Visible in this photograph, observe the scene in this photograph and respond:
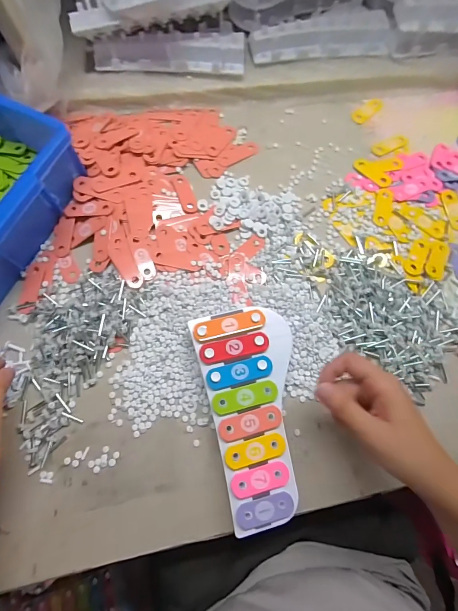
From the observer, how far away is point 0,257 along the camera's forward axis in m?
0.372

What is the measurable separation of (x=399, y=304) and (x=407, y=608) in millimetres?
314

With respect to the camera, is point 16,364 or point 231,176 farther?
point 231,176

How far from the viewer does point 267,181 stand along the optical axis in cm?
47.6

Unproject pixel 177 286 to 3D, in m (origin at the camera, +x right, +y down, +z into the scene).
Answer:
(-0.067, -0.025, 0.413)

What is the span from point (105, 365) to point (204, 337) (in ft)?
0.434

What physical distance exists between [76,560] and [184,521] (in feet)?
0.384

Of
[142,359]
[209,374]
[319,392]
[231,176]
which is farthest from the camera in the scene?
[231,176]

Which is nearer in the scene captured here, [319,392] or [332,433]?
[319,392]

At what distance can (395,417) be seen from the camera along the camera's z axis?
27.4cm

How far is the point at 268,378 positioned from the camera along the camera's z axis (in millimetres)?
355

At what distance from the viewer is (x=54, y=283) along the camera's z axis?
0.417m

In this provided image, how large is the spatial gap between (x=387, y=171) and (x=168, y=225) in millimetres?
342

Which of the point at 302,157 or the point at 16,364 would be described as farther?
the point at 302,157

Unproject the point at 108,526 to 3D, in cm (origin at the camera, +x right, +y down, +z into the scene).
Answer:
(-13.0, 23.9, 34.2)

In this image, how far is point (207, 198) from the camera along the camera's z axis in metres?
0.464

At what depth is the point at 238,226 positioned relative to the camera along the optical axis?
1.465 feet

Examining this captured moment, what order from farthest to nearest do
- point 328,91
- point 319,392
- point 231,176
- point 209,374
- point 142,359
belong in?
point 328,91 > point 231,176 > point 142,359 > point 209,374 > point 319,392

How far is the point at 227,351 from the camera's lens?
36.1 cm

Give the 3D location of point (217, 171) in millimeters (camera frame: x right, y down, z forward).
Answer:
(-17, -203, 478)

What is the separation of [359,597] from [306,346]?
0.254 meters

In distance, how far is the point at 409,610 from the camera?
1.003ft

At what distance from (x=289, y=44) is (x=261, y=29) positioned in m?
0.050
